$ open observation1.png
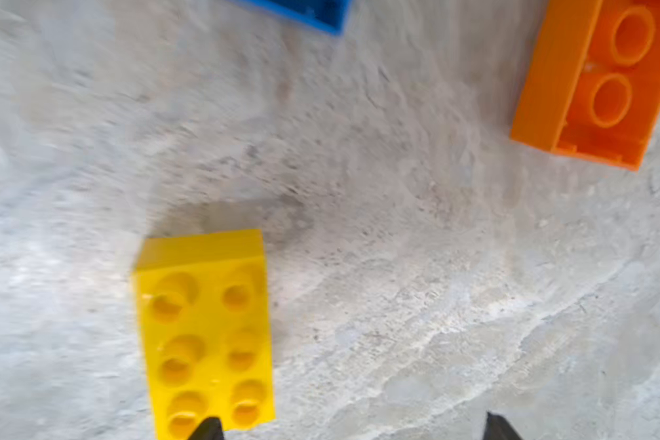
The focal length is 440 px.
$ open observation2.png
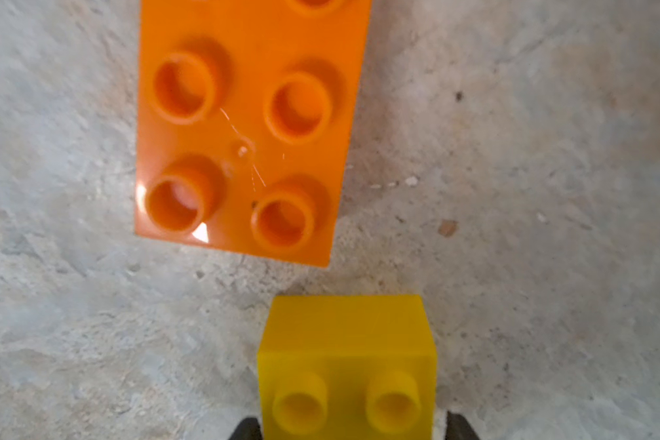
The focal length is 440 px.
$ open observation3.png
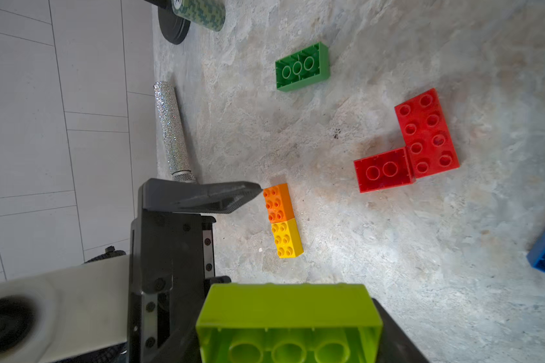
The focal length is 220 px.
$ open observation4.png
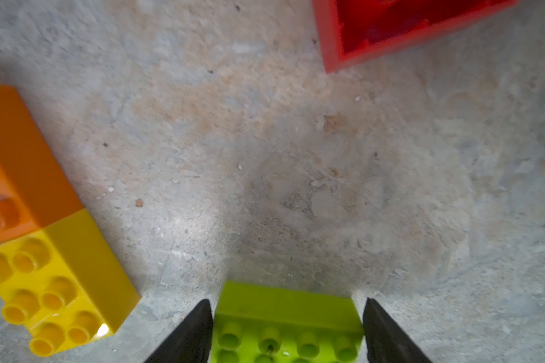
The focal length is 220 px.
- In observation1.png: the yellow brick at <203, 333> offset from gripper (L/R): 0.037m to the left
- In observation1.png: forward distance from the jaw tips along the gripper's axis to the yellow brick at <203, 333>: 0.021m
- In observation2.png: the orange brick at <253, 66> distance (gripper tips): 0.074m
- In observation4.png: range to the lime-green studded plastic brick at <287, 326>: 0.088m
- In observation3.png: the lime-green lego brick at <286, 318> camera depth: 0.070m
